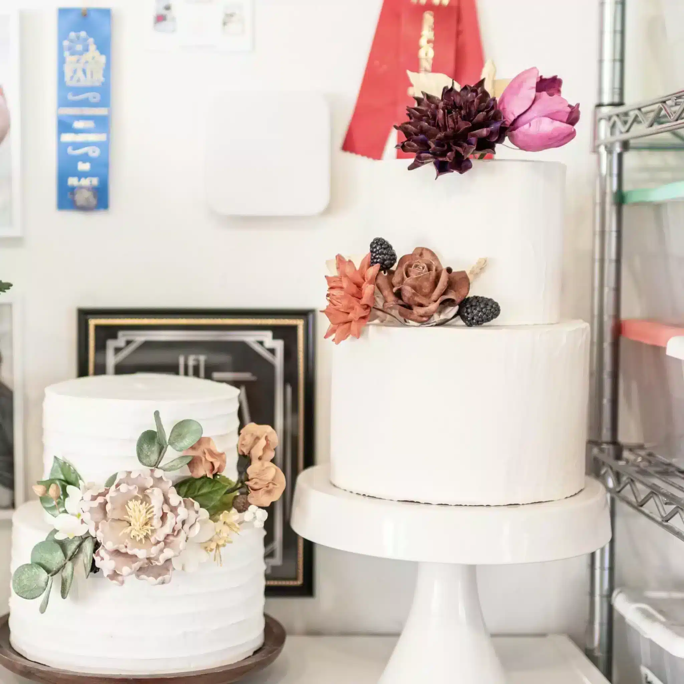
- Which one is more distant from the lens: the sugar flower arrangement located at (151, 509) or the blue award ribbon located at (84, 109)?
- The blue award ribbon, by depth.
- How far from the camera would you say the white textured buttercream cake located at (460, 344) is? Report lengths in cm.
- About 99.1 centimeters.
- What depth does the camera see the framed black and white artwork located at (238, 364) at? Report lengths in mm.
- About 1231 millimeters from the camera.
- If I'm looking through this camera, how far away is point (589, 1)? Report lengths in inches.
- Around 48.2 inches.
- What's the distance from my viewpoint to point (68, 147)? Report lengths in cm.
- Looks like 121.5 centimeters.
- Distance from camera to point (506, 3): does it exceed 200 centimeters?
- Nope.
